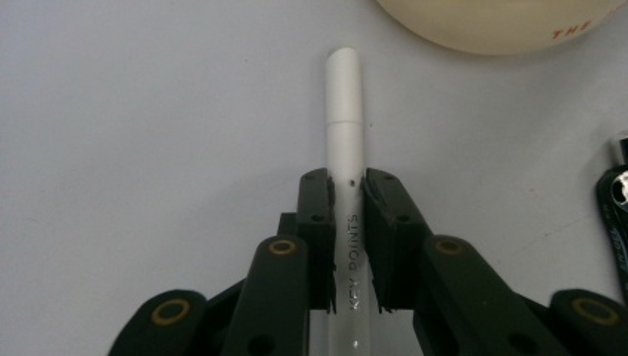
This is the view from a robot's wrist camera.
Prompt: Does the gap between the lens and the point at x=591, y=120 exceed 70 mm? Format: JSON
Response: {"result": true}

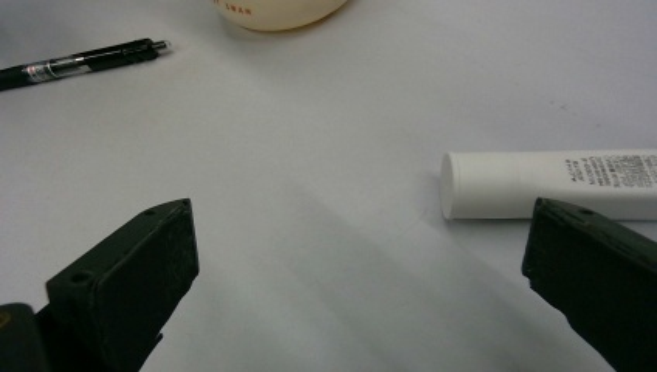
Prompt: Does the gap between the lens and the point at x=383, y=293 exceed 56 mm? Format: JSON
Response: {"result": true}

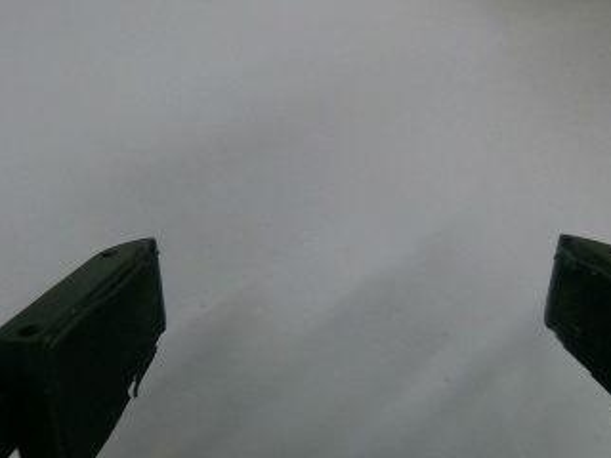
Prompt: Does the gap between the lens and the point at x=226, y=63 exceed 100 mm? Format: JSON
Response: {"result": true}

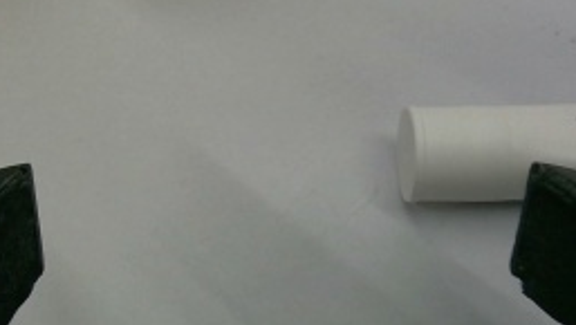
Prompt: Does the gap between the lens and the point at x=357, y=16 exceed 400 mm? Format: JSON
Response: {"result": false}

